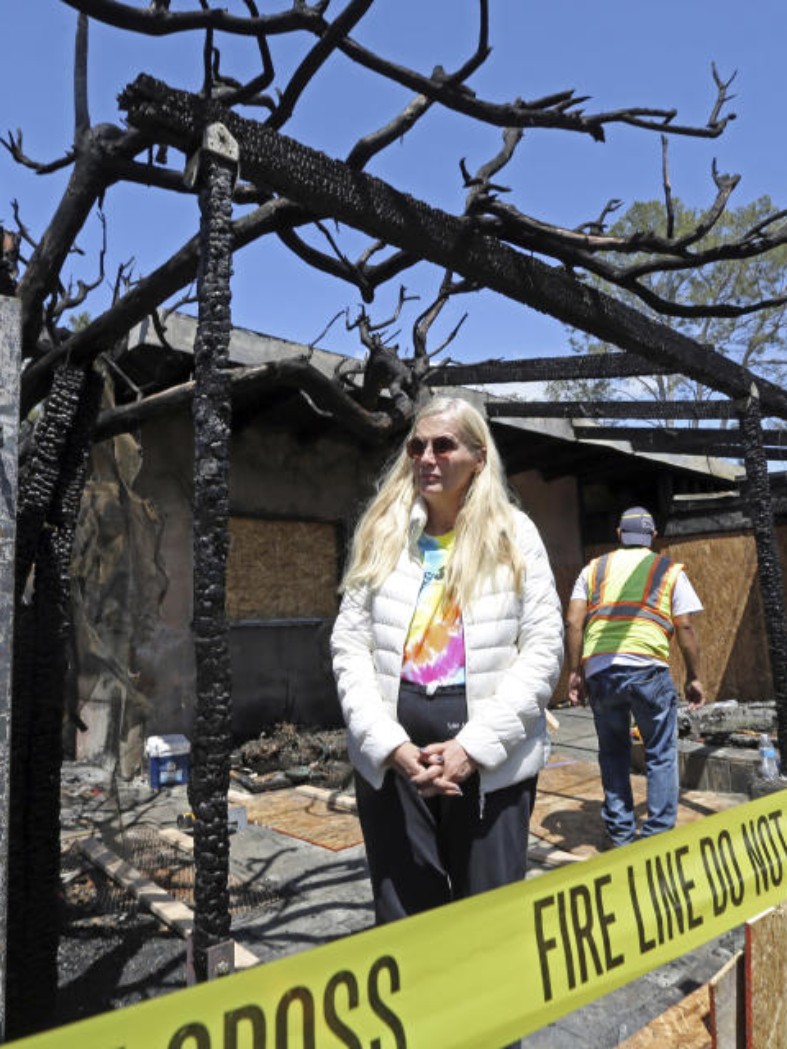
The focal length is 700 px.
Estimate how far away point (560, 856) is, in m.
4.08
